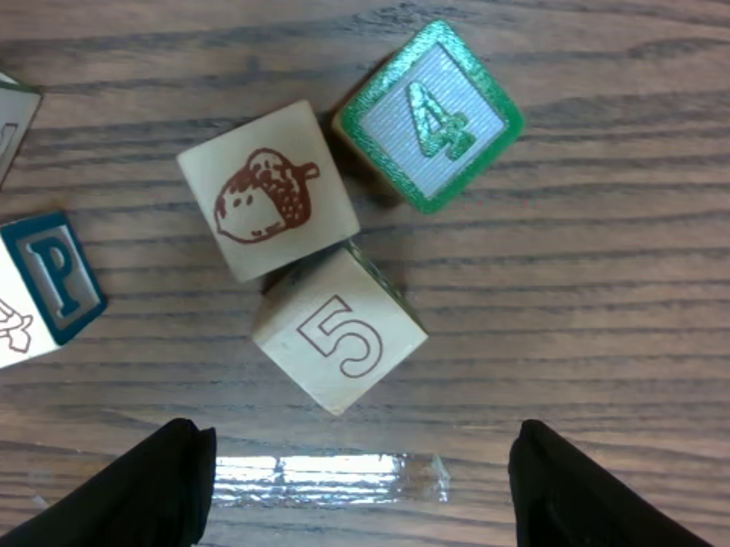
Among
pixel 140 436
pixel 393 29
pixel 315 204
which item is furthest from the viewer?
pixel 140 436

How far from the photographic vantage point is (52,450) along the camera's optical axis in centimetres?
14.5

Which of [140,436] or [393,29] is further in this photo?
[140,436]

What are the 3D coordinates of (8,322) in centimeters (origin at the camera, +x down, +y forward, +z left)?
(1.1, 10.4, 7.8)

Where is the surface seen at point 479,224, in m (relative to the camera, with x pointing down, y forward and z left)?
(-0.014, 0.141, -0.032)

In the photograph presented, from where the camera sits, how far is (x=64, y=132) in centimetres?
12.3

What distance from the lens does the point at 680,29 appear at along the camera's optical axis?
0.441ft

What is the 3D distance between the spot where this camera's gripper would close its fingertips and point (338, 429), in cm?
6.0

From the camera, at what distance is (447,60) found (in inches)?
3.93

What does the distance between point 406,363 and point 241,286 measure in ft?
0.178

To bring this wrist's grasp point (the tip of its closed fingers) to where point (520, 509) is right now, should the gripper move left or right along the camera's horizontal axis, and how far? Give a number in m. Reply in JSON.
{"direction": "right", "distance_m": 0.034}

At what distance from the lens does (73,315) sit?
0.386 feet

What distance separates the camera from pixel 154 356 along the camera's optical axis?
14.1 cm

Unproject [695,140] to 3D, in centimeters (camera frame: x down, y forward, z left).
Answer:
(-3.8, 14.3, -9.4)

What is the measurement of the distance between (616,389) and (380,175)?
11.1cm

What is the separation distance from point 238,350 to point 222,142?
66 mm

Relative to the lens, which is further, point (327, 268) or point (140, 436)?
point (140, 436)

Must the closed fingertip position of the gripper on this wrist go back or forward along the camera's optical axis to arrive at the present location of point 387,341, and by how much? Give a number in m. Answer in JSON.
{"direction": "forward", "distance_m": 0.022}

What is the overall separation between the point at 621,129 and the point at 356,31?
0.255ft

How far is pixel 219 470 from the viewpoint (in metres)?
0.153

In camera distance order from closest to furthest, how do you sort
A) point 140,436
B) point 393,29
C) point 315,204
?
point 315,204, point 393,29, point 140,436

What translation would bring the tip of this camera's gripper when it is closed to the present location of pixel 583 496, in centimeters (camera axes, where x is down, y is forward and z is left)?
(-0.3, -2.6, -3.5)

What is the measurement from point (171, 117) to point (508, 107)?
83mm

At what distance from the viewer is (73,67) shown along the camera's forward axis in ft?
0.392

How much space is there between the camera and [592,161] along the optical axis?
0.141 m

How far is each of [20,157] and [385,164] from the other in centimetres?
9.6

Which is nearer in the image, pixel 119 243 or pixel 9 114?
pixel 9 114
